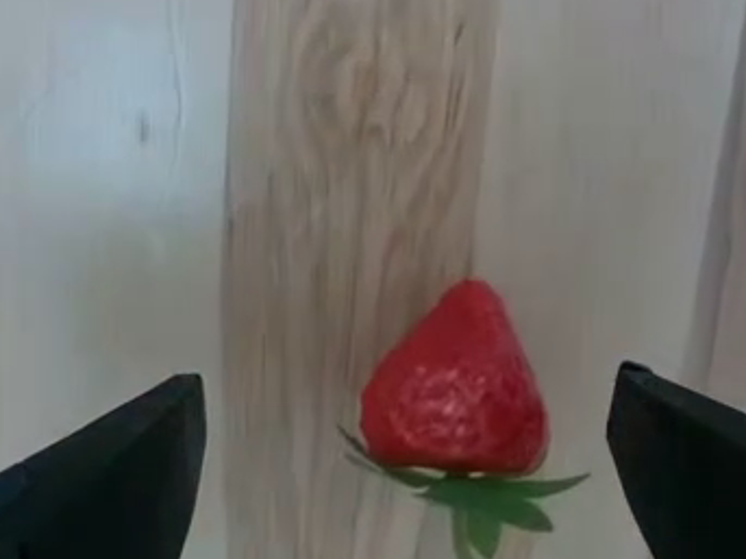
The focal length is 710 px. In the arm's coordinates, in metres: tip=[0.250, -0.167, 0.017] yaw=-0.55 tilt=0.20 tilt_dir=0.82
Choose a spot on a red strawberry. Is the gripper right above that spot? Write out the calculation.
Red strawberry: pixel (453, 416)
Spot straight below the gripper: (402, 400)
Offset right in the image ≈ 0.007 m
Offset up in the image ≈ -0.003 m
Image right, in the arm's axes = (cos(yaw), sin(yaw)) = (cos(-0.55), sin(-0.55)) = (0.853, -0.523)
Image up, in the arm's axes = (-sin(yaw), cos(yaw)) = (0.523, 0.853)
Move = offset right · image right + offset up · image up = 0.007 · (0.853, -0.523) + (-0.003) · (0.523, 0.853) = (0.004, -0.006) m
Target = tip + move = (0.250, -0.167) + (0.004, -0.006) = (0.254, -0.173) m
Length of the move = √(0.004² + (-0.006)²) = 0.007 m
Lined up (within 0.02 m)? 0.007 < 0.02, so yes
